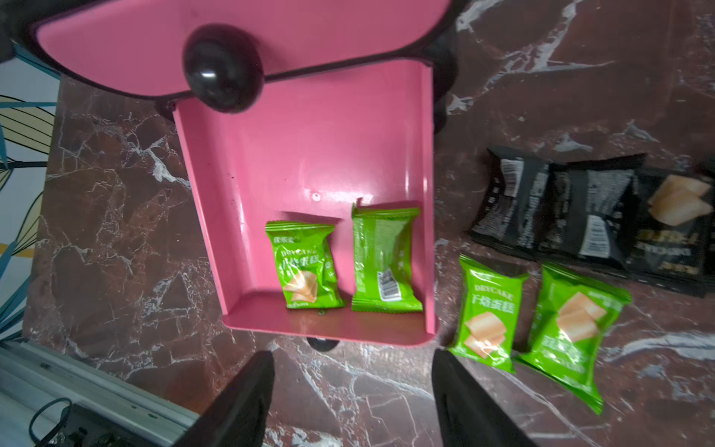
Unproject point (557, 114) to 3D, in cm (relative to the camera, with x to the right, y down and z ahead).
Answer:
(16.9, -8.0, 20.5)

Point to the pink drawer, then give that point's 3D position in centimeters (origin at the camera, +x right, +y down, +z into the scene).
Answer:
(289,155), at (-4.8, -4.7, 19.7)

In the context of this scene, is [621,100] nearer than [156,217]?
Yes

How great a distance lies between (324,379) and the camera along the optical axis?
24.6 cm

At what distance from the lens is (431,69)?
0.426 feet

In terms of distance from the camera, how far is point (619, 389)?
0.185 meters

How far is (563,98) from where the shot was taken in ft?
0.669

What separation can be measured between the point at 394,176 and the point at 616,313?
17.5cm

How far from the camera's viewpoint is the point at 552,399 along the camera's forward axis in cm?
19.6

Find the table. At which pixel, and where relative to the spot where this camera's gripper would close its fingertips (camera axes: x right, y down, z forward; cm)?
(116,194), offset (-31.4, -8.2, 23.9)

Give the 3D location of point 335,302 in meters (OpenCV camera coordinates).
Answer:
(-0.013, 0.062, 0.203)

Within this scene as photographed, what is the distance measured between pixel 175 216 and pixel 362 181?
0.253 metres

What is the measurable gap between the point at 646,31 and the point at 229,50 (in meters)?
0.299

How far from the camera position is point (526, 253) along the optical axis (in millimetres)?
196

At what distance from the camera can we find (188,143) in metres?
0.182

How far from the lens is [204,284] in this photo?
28.9cm

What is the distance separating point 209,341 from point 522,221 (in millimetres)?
328

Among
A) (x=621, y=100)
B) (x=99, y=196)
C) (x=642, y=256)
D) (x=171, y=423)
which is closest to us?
(x=642, y=256)

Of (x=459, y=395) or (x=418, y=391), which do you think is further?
(x=418, y=391)
